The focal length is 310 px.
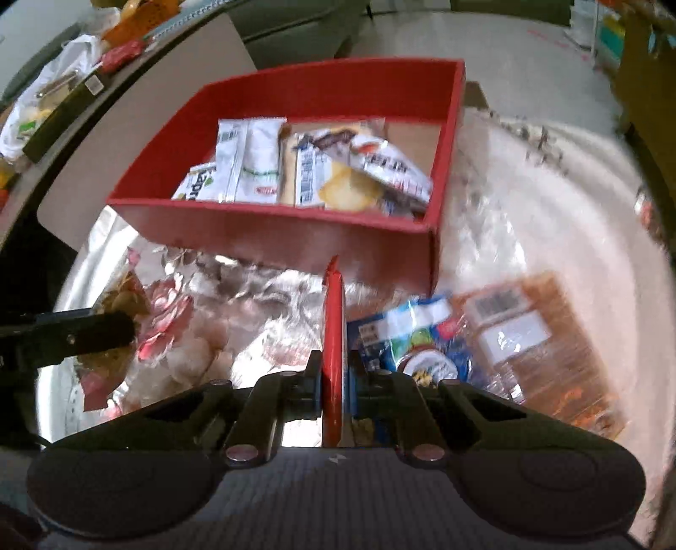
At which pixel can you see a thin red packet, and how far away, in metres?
(334,330), 0.117 metres

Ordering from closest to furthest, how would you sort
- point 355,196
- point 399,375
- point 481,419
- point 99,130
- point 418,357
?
point 481,419 < point 399,375 < point 418,357 < point 355,196 < point 99,130

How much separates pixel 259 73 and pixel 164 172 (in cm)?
14.4

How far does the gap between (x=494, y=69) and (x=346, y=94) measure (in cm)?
85.1

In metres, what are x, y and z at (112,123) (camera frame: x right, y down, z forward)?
(-0.334, -0.242, 0.334)

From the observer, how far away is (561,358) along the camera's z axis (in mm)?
133

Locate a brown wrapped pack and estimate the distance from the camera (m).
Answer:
(545,339), 0.142 m

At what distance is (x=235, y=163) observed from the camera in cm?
24.6

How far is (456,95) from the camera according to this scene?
0.169 metres

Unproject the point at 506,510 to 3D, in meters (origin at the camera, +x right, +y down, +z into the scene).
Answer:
(0.028, 0.036, 0.036)

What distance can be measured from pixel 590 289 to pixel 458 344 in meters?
0.104

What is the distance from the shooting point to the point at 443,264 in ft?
0.635

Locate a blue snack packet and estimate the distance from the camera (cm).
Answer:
(418, 339), 16.5 cm

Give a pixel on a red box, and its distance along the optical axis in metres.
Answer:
(271, 231), 0.175 metres

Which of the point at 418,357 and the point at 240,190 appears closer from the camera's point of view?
the point at 418,357

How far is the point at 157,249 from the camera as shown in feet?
0.905

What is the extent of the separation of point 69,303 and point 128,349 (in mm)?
285

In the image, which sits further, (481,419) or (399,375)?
(399,375)

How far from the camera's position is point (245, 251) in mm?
218

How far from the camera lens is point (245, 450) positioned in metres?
0.056

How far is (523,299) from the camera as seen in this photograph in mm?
163
